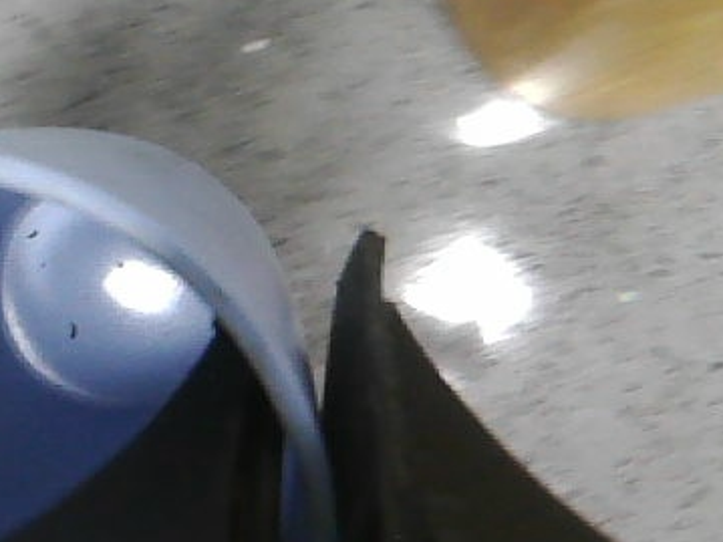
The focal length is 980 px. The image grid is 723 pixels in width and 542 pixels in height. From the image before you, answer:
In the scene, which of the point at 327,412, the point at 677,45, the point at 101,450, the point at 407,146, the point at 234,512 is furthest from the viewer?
the point at 407,146

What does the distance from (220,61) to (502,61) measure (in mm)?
68

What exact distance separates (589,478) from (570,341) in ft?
0.105

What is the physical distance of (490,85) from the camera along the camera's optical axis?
0.238 m

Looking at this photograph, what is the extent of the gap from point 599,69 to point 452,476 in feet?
0.378

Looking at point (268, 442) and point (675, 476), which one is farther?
point (675, 476)

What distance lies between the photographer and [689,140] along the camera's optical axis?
0.243m

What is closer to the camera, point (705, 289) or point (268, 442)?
point (268, 442)

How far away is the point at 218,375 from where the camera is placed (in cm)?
10.0

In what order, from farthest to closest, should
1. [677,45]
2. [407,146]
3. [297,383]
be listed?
[407,146] > [677,45] > [297,383]

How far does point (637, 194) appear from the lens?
24.3cm

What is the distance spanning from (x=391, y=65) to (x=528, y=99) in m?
0.034

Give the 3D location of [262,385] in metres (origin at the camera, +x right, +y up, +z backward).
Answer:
(-0.010, -0.011, -0.097)

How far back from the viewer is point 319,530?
9.6 centimetres

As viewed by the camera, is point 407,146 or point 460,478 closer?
point 460,478

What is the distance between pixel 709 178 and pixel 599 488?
0.259ft

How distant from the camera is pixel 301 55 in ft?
0.770

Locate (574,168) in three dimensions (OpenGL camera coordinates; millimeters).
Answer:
(52, 25, -242)

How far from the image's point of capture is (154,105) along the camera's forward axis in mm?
233

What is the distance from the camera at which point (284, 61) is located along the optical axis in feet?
0.769

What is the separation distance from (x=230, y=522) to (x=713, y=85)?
0.130m

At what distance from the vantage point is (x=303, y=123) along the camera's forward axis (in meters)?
0.235

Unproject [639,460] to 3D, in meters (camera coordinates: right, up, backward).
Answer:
(0.066, -0.044, -0.246)
